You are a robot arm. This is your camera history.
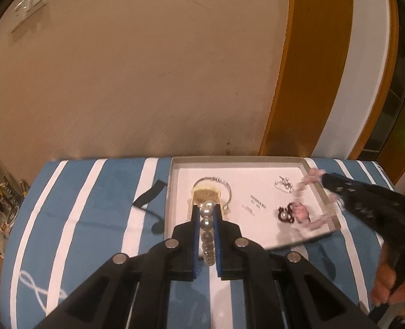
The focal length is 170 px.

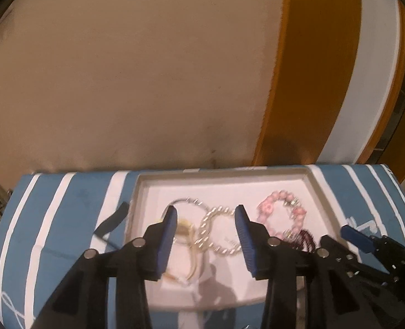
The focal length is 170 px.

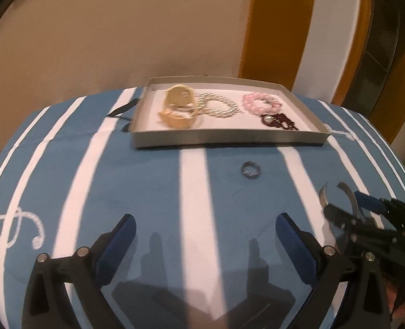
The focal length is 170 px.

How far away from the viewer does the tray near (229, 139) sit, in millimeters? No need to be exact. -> 205 mm.
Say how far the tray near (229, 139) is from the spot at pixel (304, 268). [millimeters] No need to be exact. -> 166 mm.
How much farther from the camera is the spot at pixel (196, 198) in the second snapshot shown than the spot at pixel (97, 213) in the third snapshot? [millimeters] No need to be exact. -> 115 mm.
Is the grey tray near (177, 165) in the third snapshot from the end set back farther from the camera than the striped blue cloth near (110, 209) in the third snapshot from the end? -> Yes.
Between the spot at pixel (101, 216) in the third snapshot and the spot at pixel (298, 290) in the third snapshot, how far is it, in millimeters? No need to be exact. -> 193 mm.
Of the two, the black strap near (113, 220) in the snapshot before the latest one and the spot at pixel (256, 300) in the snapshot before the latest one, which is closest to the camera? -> The spot at pixel (256, 300) in the snapshot before the latest one.
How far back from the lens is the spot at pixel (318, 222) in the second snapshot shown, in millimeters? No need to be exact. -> 219 mm.
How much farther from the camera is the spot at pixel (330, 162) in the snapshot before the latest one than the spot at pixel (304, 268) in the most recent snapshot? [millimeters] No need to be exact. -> 292 mm.
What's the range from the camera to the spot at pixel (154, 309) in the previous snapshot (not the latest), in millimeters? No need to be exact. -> 135 mm.
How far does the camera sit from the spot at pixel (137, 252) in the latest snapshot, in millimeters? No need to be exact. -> 119 mm.
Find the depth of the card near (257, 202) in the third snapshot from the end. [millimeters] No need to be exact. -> 288 mm.
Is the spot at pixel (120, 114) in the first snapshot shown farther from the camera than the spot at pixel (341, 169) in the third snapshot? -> Yes.
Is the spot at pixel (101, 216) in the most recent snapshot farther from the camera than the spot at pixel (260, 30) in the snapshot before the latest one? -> No.
